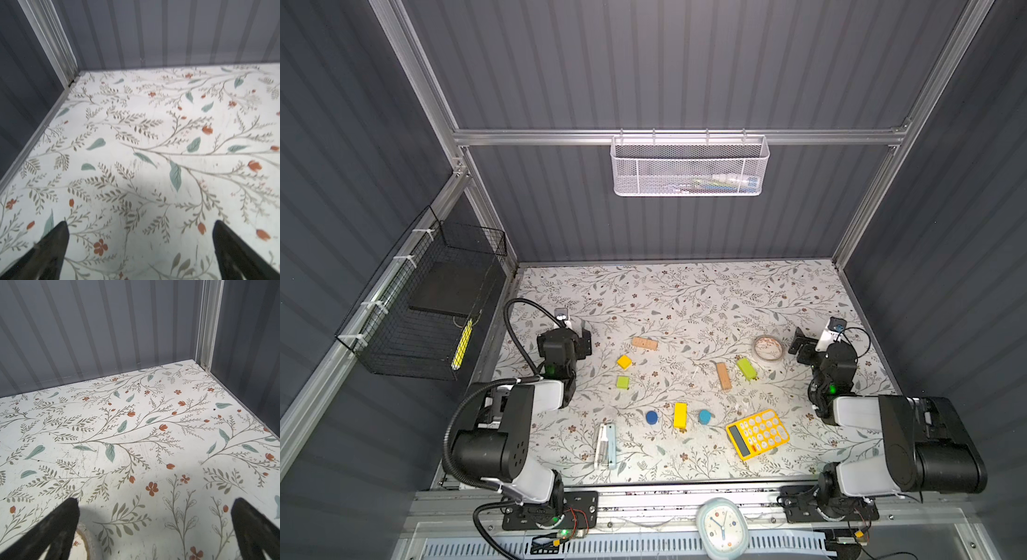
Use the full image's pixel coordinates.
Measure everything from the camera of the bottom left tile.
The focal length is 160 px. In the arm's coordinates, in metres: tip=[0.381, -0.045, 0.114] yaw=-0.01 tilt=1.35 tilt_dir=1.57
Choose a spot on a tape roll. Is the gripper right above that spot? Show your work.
Tape roll: at (85, 541)
Spot straight below the gripper: (159, 552)
Gap right in the image ≈ -0.071 m
Gap up in the image ≈ 0.005 m
Image right, in the arm's axes = (cos(yaw), sin(yaw)) = (cos(-0.01), sin(-0.01)) = (1.000, -0.010)
Image up, in the arm's axes = (-sin(yaw), cos(yaw)) = (0.010, 1.000)
Move = gap right · image right + gap up · image up = -0.071 · (1.000, -0.010) + 0.005 · (0.010, 1.000) = (-0.071, 0.006) m
New position = tip + move = (0.381, -0.045) + (-0.071, 0.006) = (0.310, -0.039) m
Length of the move = √((-0.071)² + 0.006²) = 0.071 m
Lined up (within 0.02 m)? 0.071 ≥ 0.02, so no
